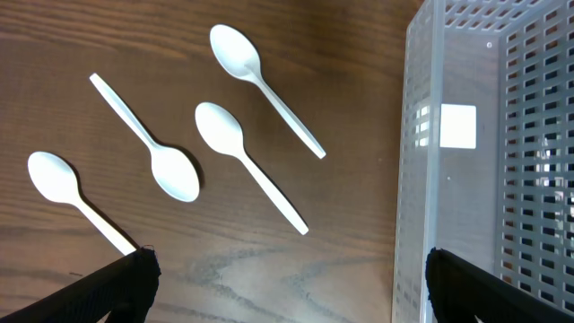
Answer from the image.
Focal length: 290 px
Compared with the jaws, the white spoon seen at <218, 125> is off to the left.
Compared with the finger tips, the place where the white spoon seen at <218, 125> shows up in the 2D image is higher.
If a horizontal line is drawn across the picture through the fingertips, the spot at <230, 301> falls below it.
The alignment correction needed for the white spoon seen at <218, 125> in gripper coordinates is 2.8 in left and 1.0 in down.
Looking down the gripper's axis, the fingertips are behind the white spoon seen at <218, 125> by 8.3 in.
